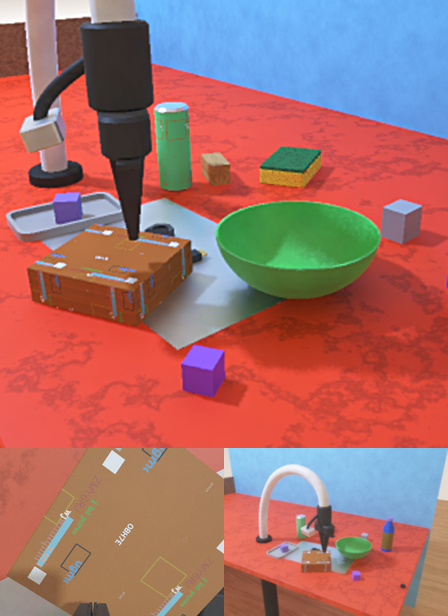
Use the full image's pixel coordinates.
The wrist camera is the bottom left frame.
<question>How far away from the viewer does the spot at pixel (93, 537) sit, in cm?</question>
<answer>Roughly 14.1 cm from the viewpoint.</answer>
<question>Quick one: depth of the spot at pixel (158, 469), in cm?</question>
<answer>Roughly 13.0 cm from the viewpoint.</answer>
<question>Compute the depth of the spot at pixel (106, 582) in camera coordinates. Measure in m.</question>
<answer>Approximately 0.149 m.</answer>
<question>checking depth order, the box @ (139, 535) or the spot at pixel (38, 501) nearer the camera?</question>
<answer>That's the box @ (139, 535).</answer>
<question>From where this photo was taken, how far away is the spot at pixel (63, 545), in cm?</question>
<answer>About 14.2 cm.</answer>
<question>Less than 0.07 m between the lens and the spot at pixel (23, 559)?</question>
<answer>no</answer>
